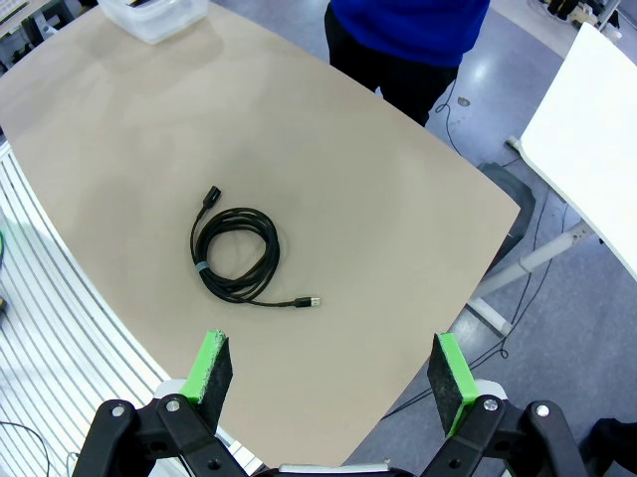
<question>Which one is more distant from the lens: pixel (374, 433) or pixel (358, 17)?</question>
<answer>pixel (374, 433)</answer>
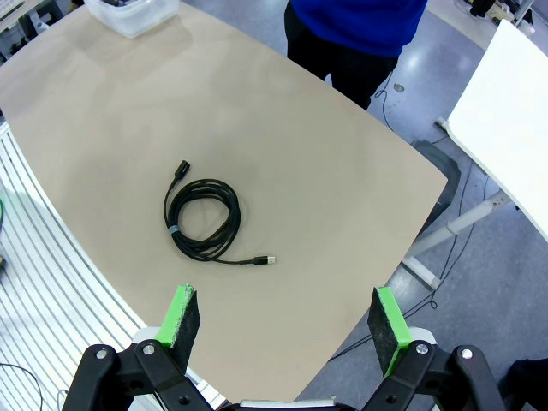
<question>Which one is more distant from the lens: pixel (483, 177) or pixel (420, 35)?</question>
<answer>pixel (420, 35)</answer>
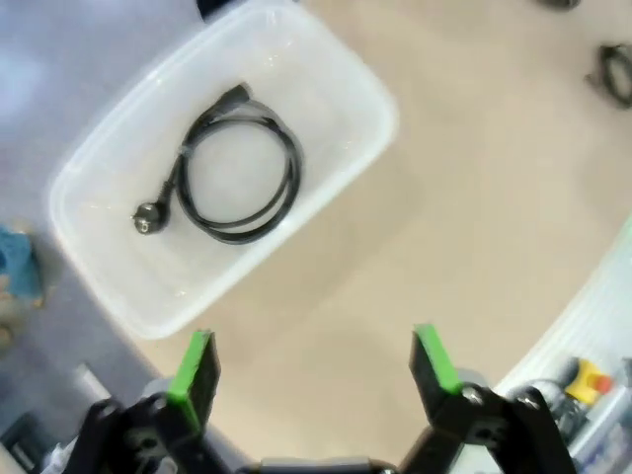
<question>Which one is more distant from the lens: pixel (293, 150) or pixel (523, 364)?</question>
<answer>pixel (523, 364)</answer>
